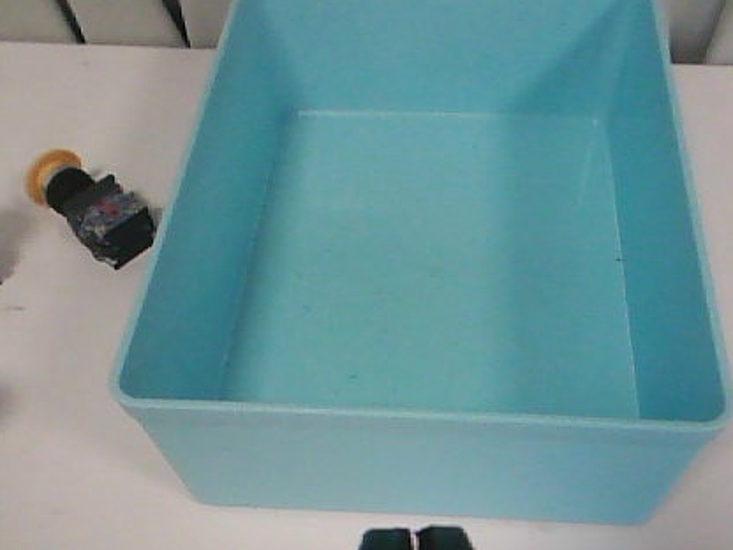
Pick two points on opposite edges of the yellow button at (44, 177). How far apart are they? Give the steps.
Physical size ≈ 3.4 cm
Edge pixels: (28, 195), (69, 150)
Size in the image = sqrt((69 - 28)^2 + (195 - 150)^2) = 61 px
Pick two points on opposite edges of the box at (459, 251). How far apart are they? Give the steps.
Physical size ≈ 23.6 cm
Edge pixels: (157, 251), (703, 251)
Size in the image = 703 - 157 = 546 px
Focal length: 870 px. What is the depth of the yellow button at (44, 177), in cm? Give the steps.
Distance from the camera = focal length * physical size / size in the image = 870 * 3.4 / 61 = 48.5 cm
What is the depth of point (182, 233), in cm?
40.1
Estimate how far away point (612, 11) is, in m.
0.516
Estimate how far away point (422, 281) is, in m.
0.491
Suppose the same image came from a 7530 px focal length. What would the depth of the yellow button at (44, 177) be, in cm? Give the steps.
Distance from the camera = focal length * physical size / size in the image = 7530 * 3.4 / 61 = 419.7 cm
